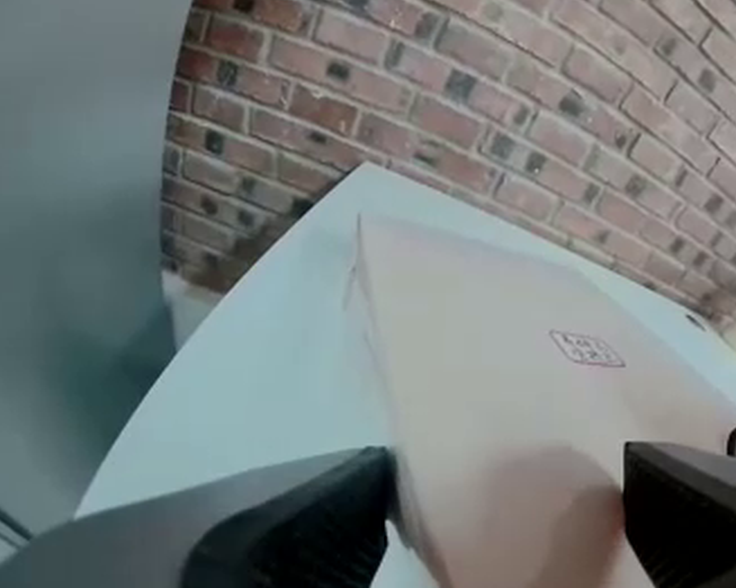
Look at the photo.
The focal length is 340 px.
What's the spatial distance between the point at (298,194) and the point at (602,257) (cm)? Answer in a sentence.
The distance separating the point at (298,194) and the point at (602,257) is roughly 58.1 centimeters.

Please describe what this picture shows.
Two dark gripper fingers are positioned around a pale, beige-pink object with a small outlined label, which rests on a white surface beside a brick wall.

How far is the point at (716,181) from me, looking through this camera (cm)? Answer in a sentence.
The point at (716,181) appears at a camera distance of 39.0 centimeters.

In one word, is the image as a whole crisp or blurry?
Blurry

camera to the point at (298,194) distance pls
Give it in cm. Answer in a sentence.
Looking through the camera, the point at (298,194) is about 61.2 centimeters away.

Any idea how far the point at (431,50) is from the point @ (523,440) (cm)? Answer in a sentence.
The distance of the point at (431,50) from the point @ (523,440) is about 52.9 centimeters.

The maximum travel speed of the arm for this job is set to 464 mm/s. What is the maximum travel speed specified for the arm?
464 mm/s

